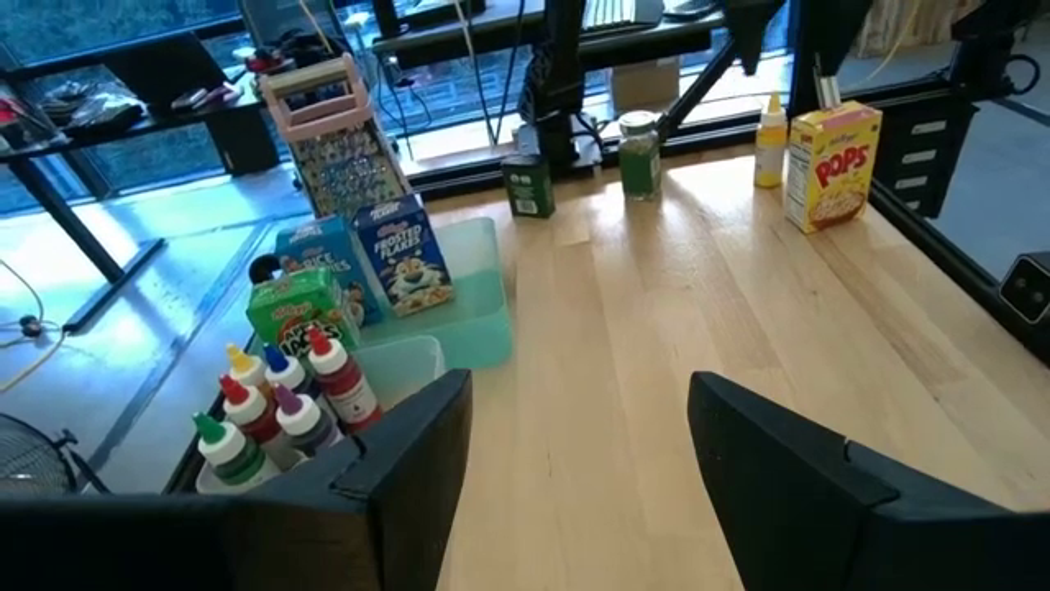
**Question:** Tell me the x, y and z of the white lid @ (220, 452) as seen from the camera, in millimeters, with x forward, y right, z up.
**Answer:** 378, -222, -109

